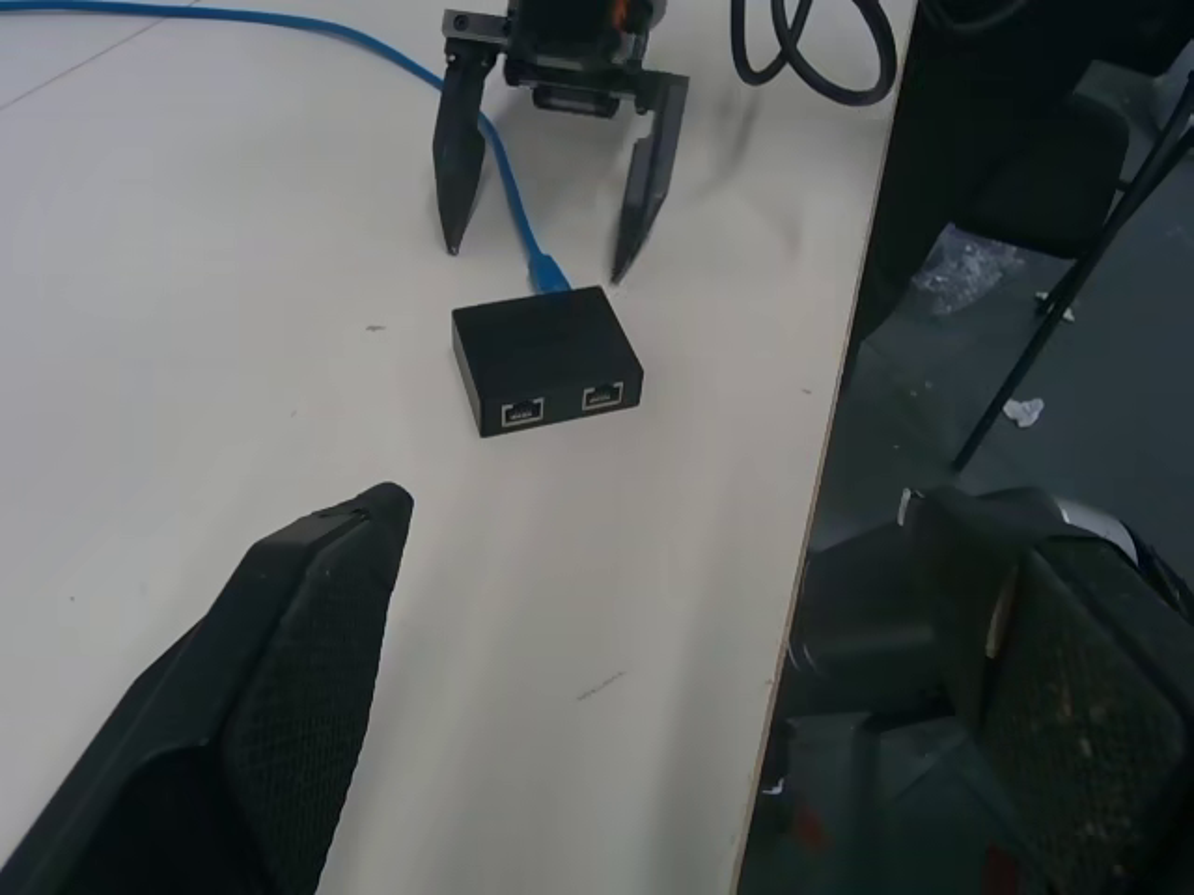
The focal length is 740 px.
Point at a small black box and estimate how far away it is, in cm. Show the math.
Location: (549, 358)
Endpoints: (463, 374), (627, 341)
Span in pixels = √((627 − 463)² + (374 − 341)²) = 167 px
Actual span ≈ 5.4 cm
Depth = focal length × actual span / span in pixels = 740 × 5.4 / 167 = 23.9 cm
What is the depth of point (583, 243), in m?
0.294
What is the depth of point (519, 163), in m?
0.322
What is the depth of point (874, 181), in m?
0.339
